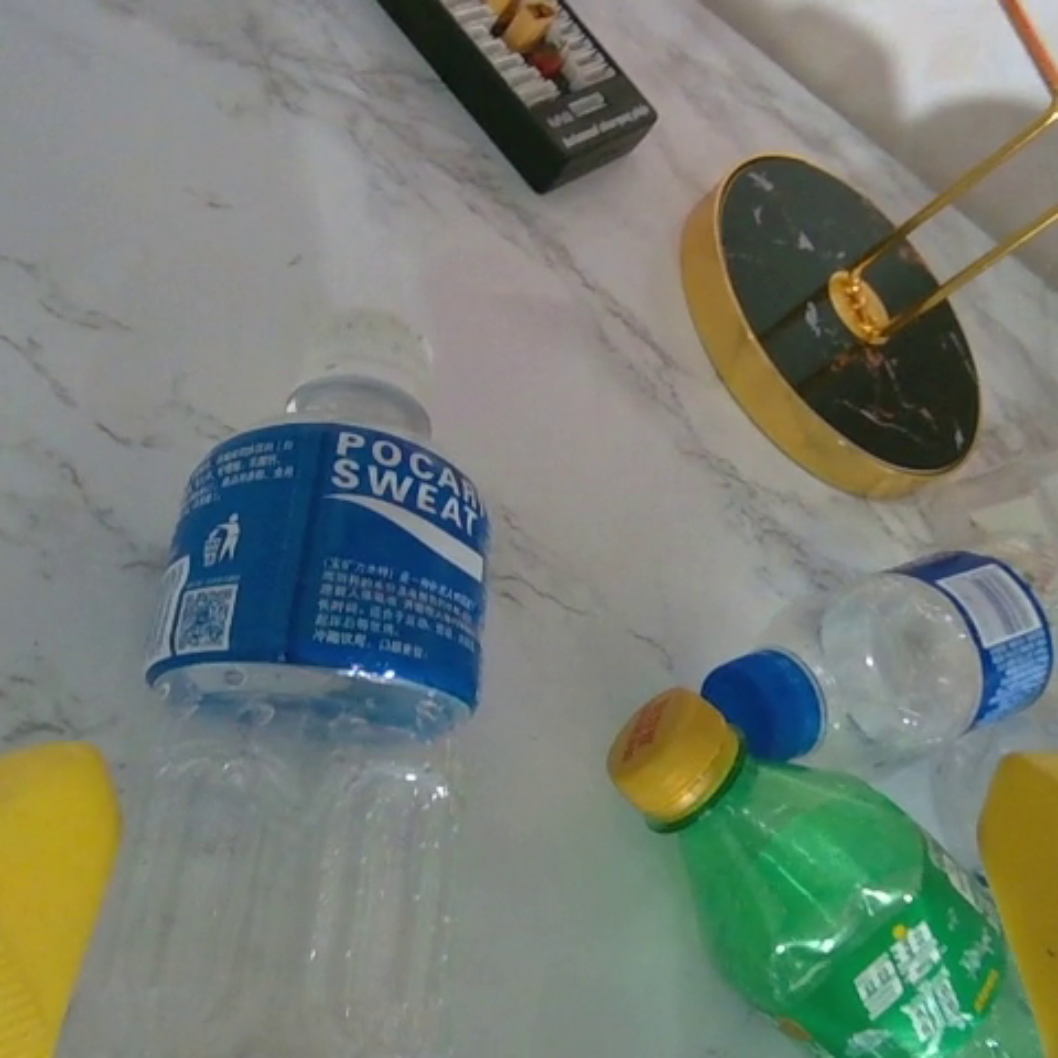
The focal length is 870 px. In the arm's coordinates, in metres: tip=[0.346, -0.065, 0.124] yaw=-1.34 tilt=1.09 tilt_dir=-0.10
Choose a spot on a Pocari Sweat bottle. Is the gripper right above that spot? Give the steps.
Pocari Sweat bottle: at (274, 926)
Going straight down, the gripper lands at: (267, 870)
Offset right in the picture: about 0.003 m
Offset up in the picture: about -0.011 m
Picture right, in the arm's axes = (cos(yaw), sin(yaw)) = (cos(-1.34), sin(-1.34)) = (0.229, -0.973)
Picture up, in the arm's axes = (-sin(yaw), cos(yaw)) = (0.973, 0.229)
Move = offset right * picture right + offset up * picture up = 0.003 * (0.229, -0.973) + (-0.011) * (0.973, 0.229) = (-0.010, -0.005) m
Goal = tip + move = (0.346, -0.065) + (-0.010, -0.005) = (0.336, -0.070) m
Distance to move = sqrt((-0.010)^2 + (-0.005)^2) = 0.011 m
Lined up (within 0.02 m)? 0.011 < 0.02, so yes
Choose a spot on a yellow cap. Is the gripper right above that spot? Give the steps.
Yellow cap: at (671, 754)
Going straight down, the gripper lands at: (267, 870)
Offset right in the picture: about 0.075 m
Offset up in the picture: about 0.027 m
Picture right, in the arm's axes = (cos(yaw), sin(yaw)) = (cos(-1.34), sin(-1.34)) = (0.229, -0.973)
Picture up, in the arm's axes = (-sin(yaw), cos(yaw)) = (0.973, 0.229)
Move = offset right * picture right + offset up * picture up = 0.075 * (0.229, -0.973) + 0.027 * (0.973, 0.229) = (0.043, -0.067) m
Goal = tip + move = (0.346, -0.065) + (0.043, -0.067) = (0.389, -0.132) m
Distance to move = sqrt(0.043^2 + (-0.067)^2) = 0.080 m
Lined up (within 0.02 m)? 0.080 >= 0.02, so no
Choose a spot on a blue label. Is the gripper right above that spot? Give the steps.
Blue label: at (329, 549)
Going straight down, the gripper lands at: (267, 870)
Offset right in the picture: about -0.014 m (measured in the arm's xy plane; from this camera angle, the point appears right of the landing spot)
Offset up in the picture: about 0.046 m
Picture right, in the arm's axes = (cos(yaw), sin(yaw)) = (cos(-1.34), sin(-1.34)) = (0.229, -0.973)
Picture up, in the arm's axes = (-sin(yaw), cos(yaw)) = (0.973, 0.229)
Move = offset right * picture right + offset up * picture up = -0.014 * (0.229, -0.973) + 0.046 * (0.973, 0.229) = (0.042, 0.024) m
Goal = tip + move = (0.346, -0.065) + (0.042, 0.024) = (0.388, -0.041) m
Distance to move = sqrt(0.042^2 + 0.024^2) = 0.048 m
Lined up (within 0.02 m)? 0.048 >= 0.02, so no
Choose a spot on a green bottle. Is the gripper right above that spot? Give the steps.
Green bottle: at (847, 926)
Going straight down, the gripper lands at: (267, 870)
Offset right in the picture: about 0.115 m
Offset up in the picture: about -0.009 m
Picture right, in the arm's axes = (cos(yaw), sin(yaw)) = (cos(-1.34), sin(-1.34)) = (0.229, -0.973)
Picture up, in the arm's axes = (-sin(yaw), cos(yaw)) = (0.973, 0.229)
Move = offset right * picture right + offset up * picture up = 0.115 * (0.229, -0.973) + (-0.009) * (0.973, 0.229) = (0.018, -0.114) m
Goal = tip + move = (0.346, -0.065) + (0.018, -0.114) = (0.364, -0.179) m
Distance to move = sqrt(0.018^2 + (-0.114)^2) = 0.115 m
Lined up (within 0.02 m)? 0.115 >= 0.02, so no
